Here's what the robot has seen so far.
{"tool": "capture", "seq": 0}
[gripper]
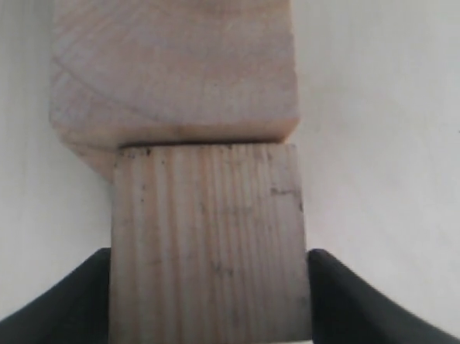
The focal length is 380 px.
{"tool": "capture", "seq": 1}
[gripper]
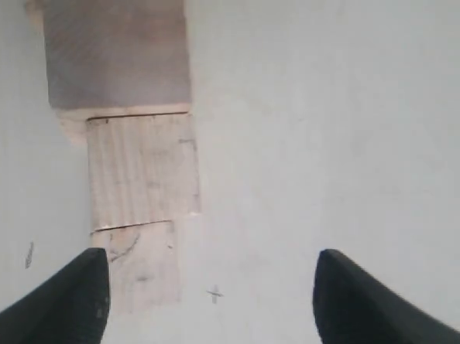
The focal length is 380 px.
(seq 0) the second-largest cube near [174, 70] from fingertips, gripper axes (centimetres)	left 0.8, then up 6.2, then back 0.8
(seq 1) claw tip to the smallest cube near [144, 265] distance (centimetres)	5.7
